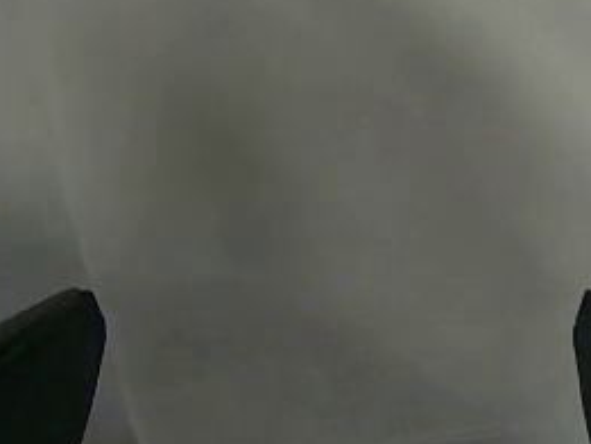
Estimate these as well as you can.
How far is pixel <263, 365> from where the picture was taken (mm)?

Maybe 168 millimetres.

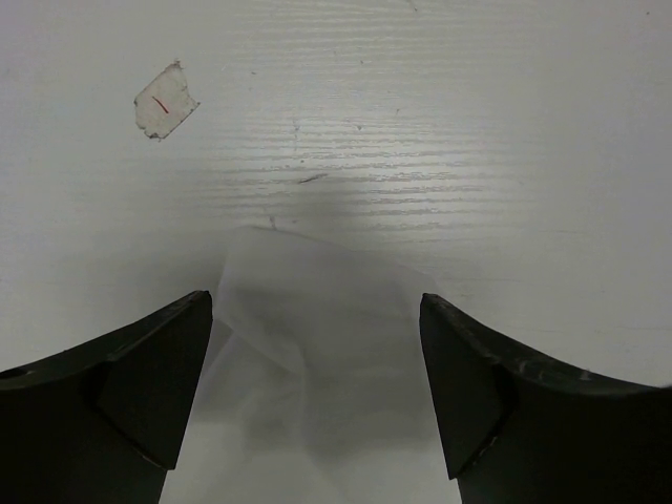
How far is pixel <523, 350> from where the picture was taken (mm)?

Maybe 91 millimetres.

